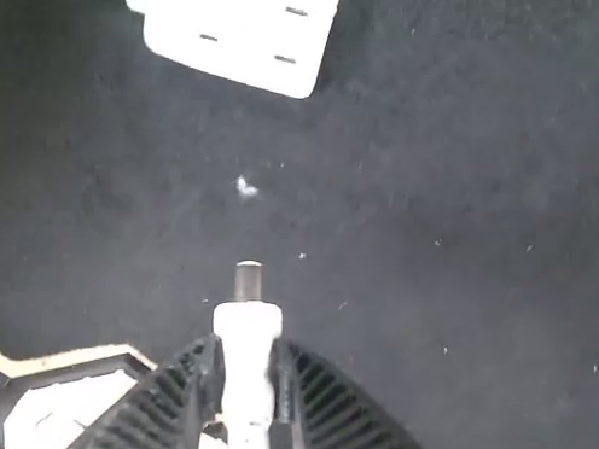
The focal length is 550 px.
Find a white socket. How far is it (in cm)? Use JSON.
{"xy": [238, 36], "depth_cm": 15.8}
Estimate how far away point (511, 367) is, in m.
0.214
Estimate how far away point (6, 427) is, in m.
0.241
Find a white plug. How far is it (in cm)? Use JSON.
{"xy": [246, 316], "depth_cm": 13.0}
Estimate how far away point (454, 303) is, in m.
0.202
